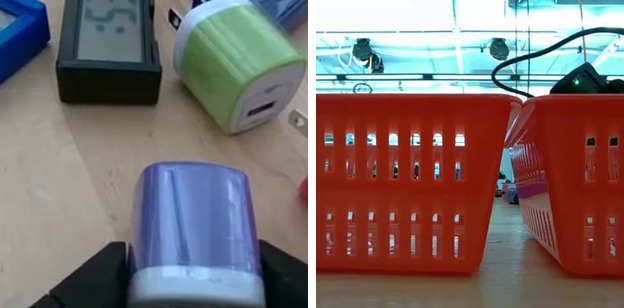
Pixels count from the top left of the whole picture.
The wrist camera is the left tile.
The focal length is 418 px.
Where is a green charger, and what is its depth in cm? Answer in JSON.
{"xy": [238, 63], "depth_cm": 12.4}
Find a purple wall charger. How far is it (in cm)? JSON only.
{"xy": [196, 243], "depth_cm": 8.9}
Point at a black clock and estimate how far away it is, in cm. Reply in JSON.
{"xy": [109, 31], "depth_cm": 14.9}
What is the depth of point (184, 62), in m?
0.140
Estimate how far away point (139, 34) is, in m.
0.149
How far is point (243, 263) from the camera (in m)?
0.087
